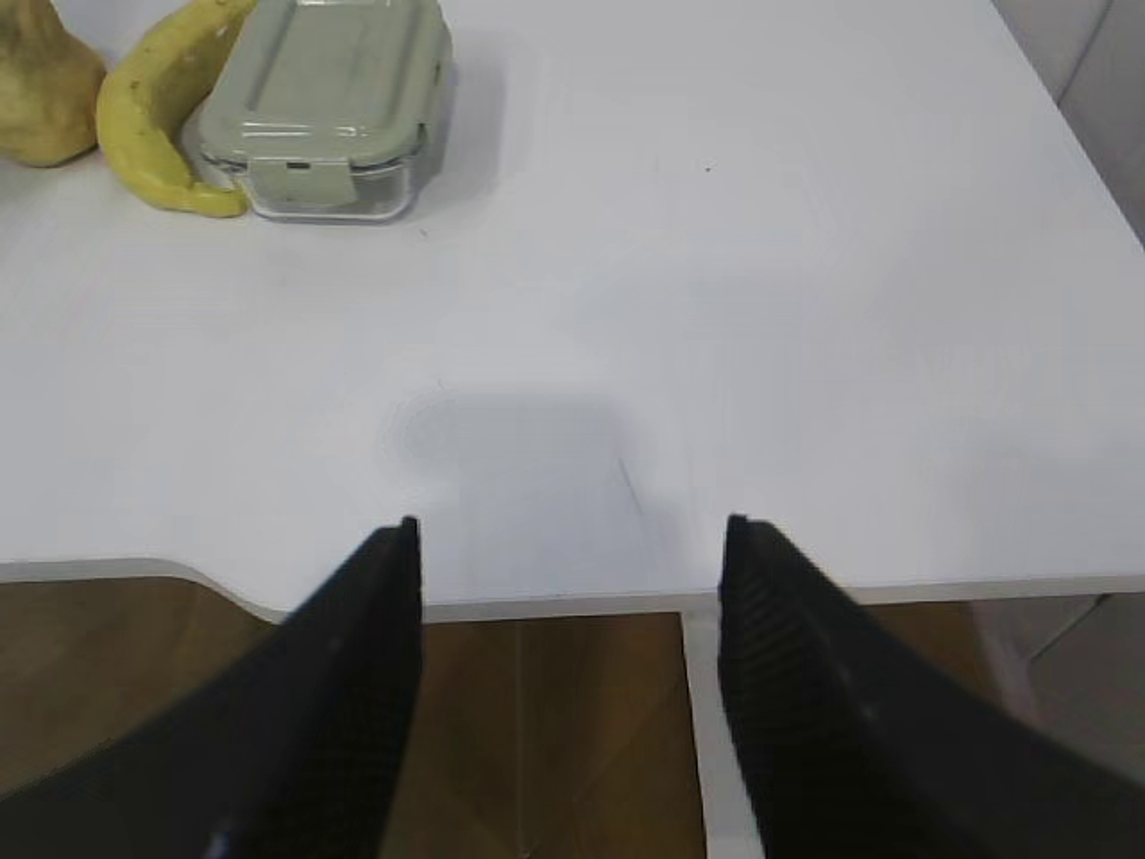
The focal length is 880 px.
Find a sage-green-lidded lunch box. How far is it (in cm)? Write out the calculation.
Location: (319, 120)
Endpoints: (204, 110), (441, 110)
Span in the image = 441 - 204 = 237 px
Real span ≈ 10.6 cm
Depth = focal length × real span / span in the image = 880 × 10.6 / 237 = 39.4 cm
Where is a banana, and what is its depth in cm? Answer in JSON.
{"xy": [152, 90], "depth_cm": 45.2}
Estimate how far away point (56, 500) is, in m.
0.348
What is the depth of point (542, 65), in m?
0.520
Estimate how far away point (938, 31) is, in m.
0.539
